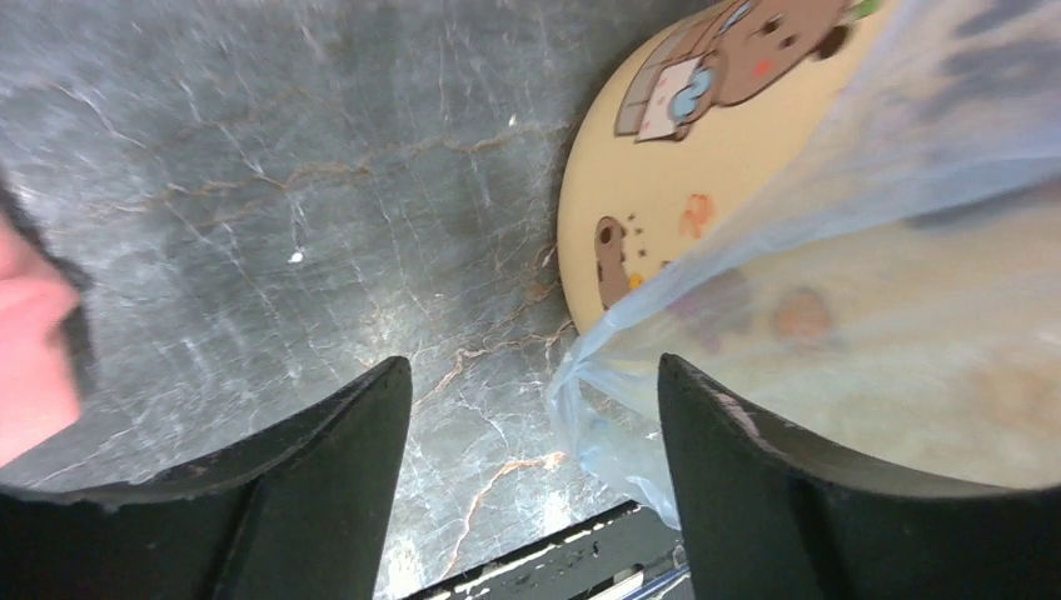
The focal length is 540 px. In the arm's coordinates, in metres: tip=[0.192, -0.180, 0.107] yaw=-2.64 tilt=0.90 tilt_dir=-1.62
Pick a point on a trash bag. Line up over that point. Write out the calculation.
Trash bag: at (860, 303)
Where the gripper would land: (412, 320)
Gap right in the picture ≈ 0.067 m
Gap up in the picture ≈ 0.019 m
Picture right, in the arm's axes = (cos(yaw), sin(yaw)) = (cos(-2.64), sin(-2.64)) = (-0.877, -0.481)
Picture up, in the arm's axes = (-sin(yaw), cos(yaw)) = (0.481, -0.877)
Move = gap right × picture right + gap up × picture up = 0.067 × (-0.877, -0.481) + 0.019 × (0.481, -0.877) = (-0.050, -0.049) m
Goal = tip + move = (0.192, -0.180) + (-0.050, -0.049) = (0.142, -0.229) m
Length of the move = √((-0.050)² + (-0.049)²) = 0.070 m
Lined up before moving (within 0.02 m)? 0.070 ≥ 0.02, so no
